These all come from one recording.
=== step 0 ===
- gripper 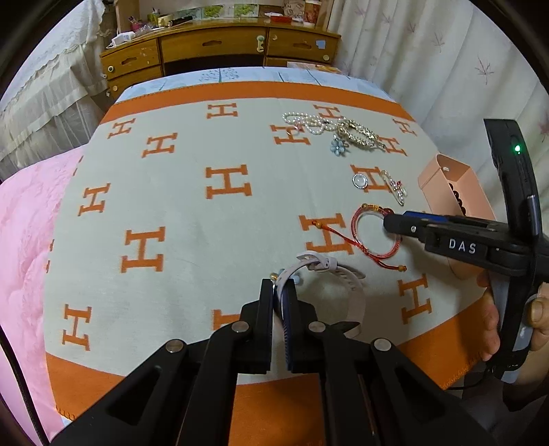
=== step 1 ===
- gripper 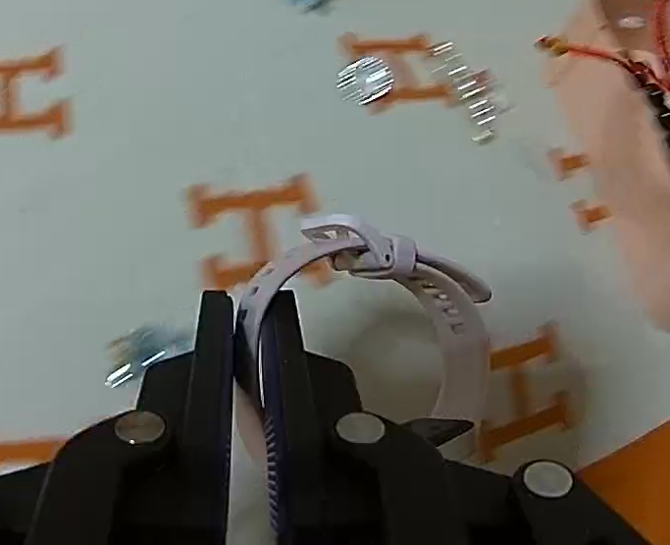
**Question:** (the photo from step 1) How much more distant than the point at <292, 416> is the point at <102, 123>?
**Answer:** 0.127 metres.

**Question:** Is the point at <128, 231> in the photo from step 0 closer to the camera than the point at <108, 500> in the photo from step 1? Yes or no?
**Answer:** No.

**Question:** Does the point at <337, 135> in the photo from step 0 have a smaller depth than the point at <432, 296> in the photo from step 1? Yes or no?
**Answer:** No.

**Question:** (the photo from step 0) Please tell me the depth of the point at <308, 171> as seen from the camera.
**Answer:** 0.230 metres.

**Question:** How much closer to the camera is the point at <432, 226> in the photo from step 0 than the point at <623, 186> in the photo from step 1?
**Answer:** 0.139 metres.

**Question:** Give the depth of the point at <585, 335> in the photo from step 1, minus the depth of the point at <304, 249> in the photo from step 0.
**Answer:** 0.065 metres.

